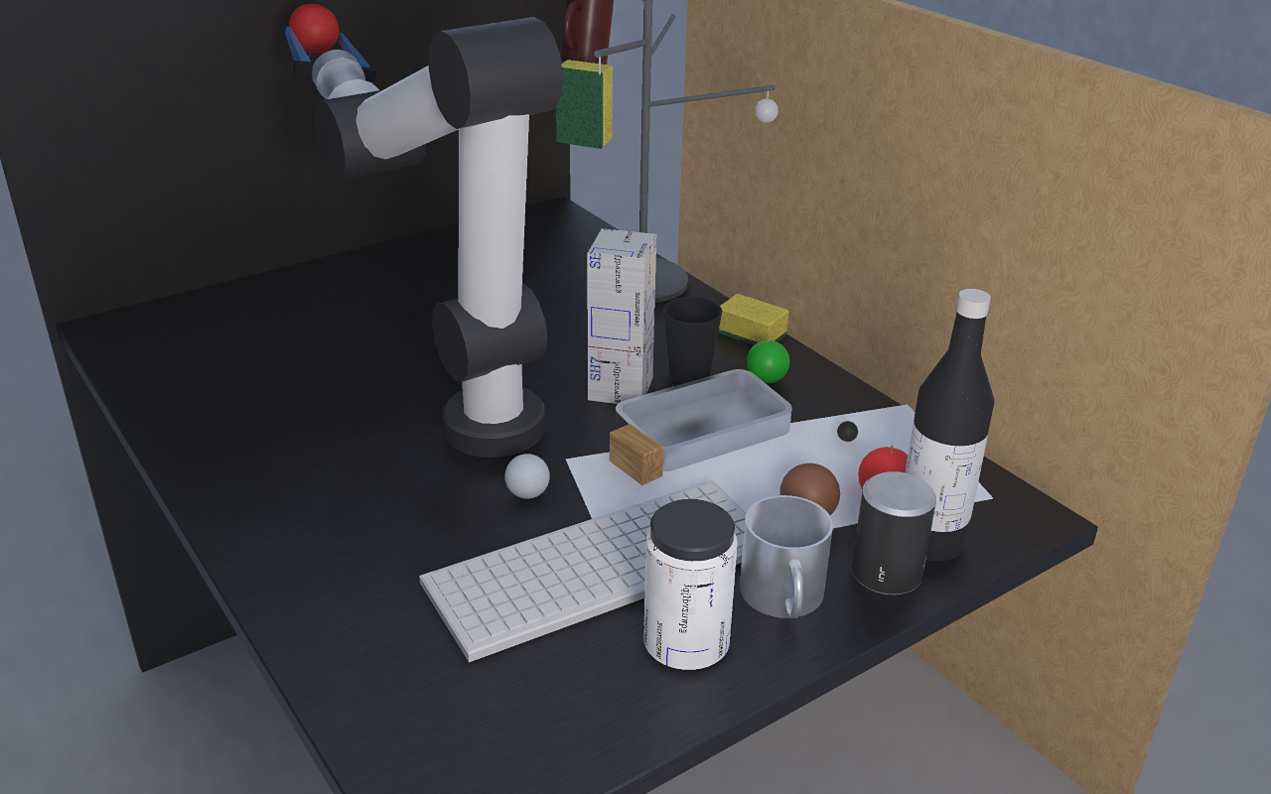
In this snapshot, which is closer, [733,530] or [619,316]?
[733,530]

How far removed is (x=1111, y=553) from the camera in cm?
171.4

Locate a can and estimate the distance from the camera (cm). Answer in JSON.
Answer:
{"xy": [893, 532], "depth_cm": 121.8}

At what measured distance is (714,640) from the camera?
1152mm

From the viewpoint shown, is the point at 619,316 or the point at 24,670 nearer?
the point at 619,316

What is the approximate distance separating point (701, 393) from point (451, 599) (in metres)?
0.485

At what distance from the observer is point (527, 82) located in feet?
3.955

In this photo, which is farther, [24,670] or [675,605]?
[24,670]

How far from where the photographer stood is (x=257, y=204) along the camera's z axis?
1.819 m

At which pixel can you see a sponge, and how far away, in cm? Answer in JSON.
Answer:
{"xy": [753, 320], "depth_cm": 168.5}

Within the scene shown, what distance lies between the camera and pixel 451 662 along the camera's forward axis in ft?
3.848

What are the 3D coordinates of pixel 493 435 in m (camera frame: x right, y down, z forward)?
(-0.169, 0.045, 1.444)

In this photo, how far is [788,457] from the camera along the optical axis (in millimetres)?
1474

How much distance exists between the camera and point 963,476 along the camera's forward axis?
1.256 m

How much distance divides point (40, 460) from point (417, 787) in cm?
190.0

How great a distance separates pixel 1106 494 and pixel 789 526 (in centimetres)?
64.2

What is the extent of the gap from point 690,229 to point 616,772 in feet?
4.683

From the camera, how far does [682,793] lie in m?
1.879

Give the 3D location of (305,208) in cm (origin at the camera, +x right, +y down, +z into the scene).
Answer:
(-50.5, -28.8, 186.6)
